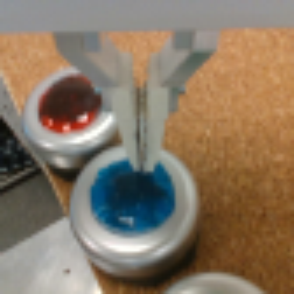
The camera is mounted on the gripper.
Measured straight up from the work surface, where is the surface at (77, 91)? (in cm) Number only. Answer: 4.4
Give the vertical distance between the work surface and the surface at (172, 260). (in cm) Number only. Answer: 2.7
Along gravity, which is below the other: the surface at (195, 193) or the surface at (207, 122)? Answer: surface at (207, 122)
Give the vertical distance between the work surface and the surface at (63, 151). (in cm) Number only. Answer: 3.4
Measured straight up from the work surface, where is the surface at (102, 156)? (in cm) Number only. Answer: 4.2
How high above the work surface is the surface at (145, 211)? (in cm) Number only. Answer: 4.5
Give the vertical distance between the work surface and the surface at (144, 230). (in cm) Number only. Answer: 4.2
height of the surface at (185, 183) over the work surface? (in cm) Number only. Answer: 3.9
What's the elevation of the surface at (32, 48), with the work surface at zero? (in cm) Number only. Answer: 0.0
